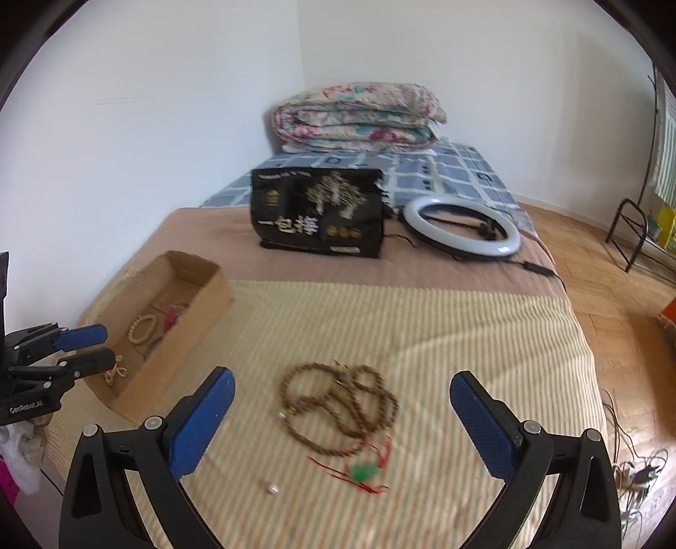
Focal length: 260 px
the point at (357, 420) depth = 0.238m
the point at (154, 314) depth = 0.361m
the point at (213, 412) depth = 0.083m
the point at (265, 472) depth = 0.206m
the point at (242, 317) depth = 0.356m
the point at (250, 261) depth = 0.453m
